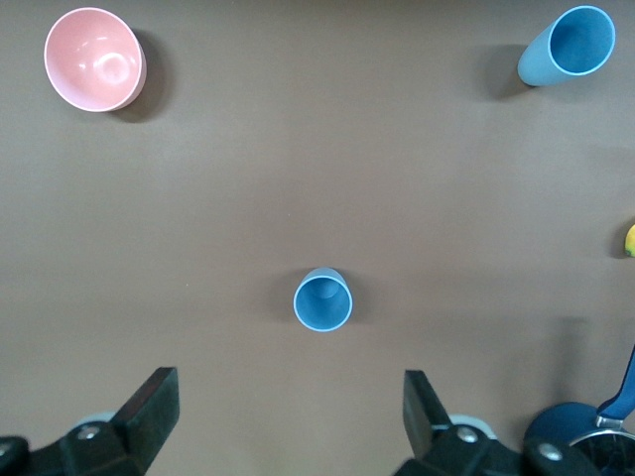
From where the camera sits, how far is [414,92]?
56.5 cm

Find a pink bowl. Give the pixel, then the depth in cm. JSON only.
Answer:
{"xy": [94, 59], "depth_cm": 55.5}

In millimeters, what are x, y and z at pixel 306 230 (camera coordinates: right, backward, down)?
(-22, -603, -14)

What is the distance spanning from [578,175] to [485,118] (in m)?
0.17

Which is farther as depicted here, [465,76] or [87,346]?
[87,346]

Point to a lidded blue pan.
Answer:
[570,436]

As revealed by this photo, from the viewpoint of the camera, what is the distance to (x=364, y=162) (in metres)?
0.58

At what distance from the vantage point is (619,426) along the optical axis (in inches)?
21.95

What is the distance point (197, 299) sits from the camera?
0.63m

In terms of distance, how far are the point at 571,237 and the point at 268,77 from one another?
0.52 m

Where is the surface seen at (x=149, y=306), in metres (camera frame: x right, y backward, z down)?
(-0.282, -0.631, 0.111)

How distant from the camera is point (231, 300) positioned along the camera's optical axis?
625mm

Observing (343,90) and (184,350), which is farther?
(184,350)

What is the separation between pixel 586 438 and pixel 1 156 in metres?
0.98

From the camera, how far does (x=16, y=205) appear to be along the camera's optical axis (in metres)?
0.61

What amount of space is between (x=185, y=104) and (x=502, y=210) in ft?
1.68

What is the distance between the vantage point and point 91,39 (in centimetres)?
54.0

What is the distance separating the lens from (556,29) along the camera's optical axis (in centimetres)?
51.3
